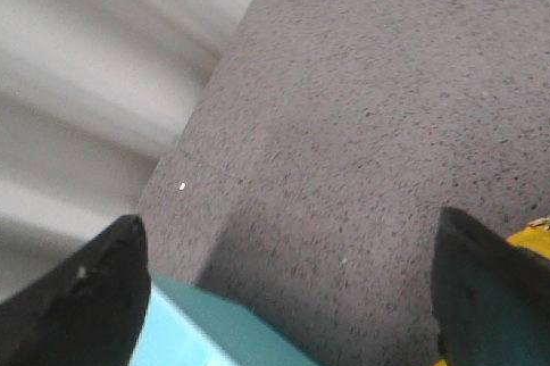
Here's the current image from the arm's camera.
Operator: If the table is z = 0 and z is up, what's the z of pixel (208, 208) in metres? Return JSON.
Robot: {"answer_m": 0.000}
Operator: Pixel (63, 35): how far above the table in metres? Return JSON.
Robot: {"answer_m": 0.128}
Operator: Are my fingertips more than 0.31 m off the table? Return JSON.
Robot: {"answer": false}
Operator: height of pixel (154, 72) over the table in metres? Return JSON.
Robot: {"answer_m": 0.046}
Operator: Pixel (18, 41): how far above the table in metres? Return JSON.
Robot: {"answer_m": 0.148}
